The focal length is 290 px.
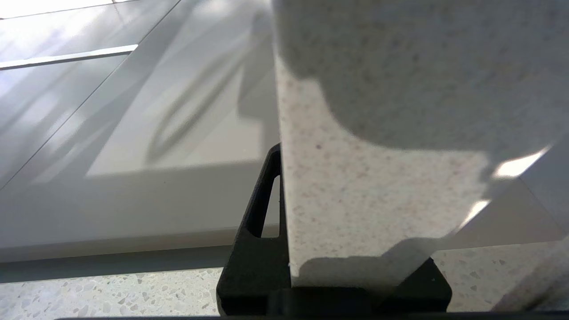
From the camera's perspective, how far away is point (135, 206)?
0.225 m

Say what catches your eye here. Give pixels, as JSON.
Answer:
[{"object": "cutting board", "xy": [378, 111]}]
